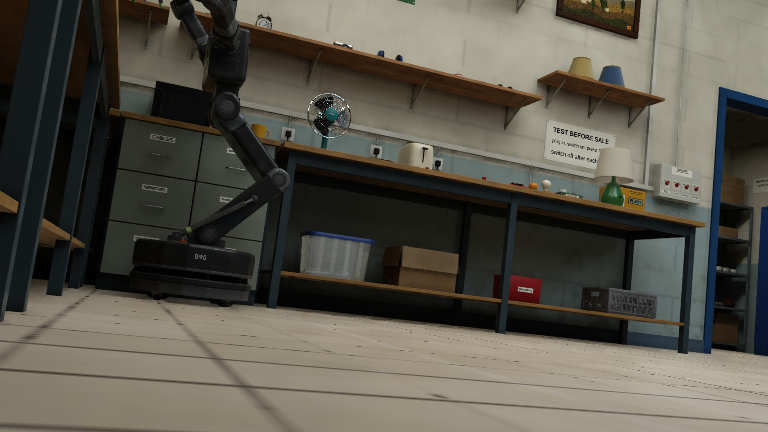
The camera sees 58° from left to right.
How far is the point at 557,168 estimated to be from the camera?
508.0 centimetres

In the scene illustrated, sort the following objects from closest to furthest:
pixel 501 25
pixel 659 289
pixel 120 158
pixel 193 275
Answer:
pixel 193 275
pixel 120 158
pixel 501 25
pixel 659 289

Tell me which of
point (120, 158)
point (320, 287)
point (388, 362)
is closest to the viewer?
point (388, 362)

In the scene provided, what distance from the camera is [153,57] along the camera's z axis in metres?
4.161

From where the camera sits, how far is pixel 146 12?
13.230 ft

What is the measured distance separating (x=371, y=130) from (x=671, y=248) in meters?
2.612

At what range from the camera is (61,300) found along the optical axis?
2.003 meters

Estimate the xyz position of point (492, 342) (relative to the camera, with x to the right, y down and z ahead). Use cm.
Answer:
(42.1, 49.1, 269.0)

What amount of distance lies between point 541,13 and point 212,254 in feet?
11.153

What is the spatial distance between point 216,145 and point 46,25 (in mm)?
2402

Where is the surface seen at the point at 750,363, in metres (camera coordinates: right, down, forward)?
(2.185, 0.879, 4.132)

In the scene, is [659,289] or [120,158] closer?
[120,158]

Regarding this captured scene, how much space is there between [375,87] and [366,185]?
2.239 ft

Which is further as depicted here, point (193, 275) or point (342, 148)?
point (342, 148)

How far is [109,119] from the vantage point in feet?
11.245

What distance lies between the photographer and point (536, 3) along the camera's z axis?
202.77 inches

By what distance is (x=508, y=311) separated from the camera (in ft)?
16.014

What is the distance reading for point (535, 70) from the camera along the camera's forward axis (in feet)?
16.748

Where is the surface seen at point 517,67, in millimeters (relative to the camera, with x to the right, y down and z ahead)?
(973, -1082, 5052)

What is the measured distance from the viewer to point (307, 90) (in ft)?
14.706

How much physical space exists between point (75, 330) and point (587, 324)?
4472 mm

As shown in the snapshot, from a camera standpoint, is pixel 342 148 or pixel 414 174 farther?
pixel 342 148

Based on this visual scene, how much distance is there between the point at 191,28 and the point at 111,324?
2348 mm
